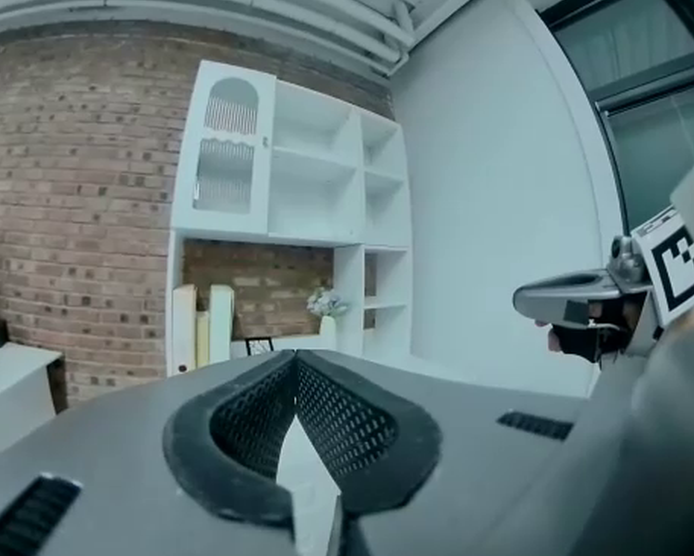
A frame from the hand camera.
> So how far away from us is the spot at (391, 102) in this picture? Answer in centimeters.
146.3 centimeters
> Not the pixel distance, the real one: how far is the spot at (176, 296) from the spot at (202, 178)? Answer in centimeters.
37.1 centimeters
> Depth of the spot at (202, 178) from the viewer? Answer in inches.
21.9 inches
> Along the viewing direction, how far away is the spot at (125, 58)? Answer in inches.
18.0 inches
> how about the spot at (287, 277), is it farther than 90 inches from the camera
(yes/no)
No
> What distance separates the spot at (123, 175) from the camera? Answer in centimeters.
59.4 centimeters
